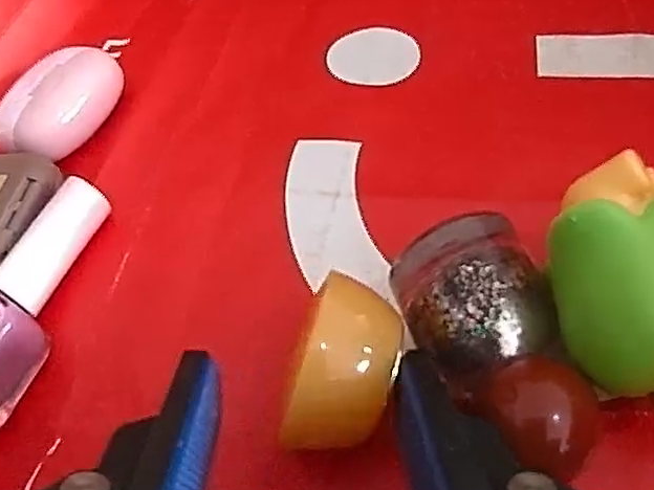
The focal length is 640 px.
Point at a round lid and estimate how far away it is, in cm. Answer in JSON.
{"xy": [341, 362], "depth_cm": 11.2}
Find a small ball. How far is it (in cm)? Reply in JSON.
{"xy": [545, 413], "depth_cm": 10.3}
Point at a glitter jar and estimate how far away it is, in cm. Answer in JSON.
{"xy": [472, 303], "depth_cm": 11.8}
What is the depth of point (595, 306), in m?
0.106
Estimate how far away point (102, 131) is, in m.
0.225
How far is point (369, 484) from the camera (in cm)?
12.8
